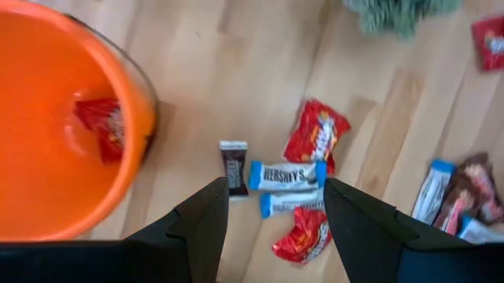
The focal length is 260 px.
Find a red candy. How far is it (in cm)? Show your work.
Location: (302, 244)
Endpoints: (290, 261), (321, 210)
Apparent span = √((321 - 290)² + (261 - 210)²) = 60 px
Real span ≈ 7.2 cm
Depth = focal length · real span / apparent span = 260 · 7.2 / 60 = 31.2 cm
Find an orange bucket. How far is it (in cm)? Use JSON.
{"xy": [61, 189], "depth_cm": 24.2}
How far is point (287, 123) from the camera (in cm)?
31.1
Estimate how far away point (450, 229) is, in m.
0.318
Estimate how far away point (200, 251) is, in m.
0.066
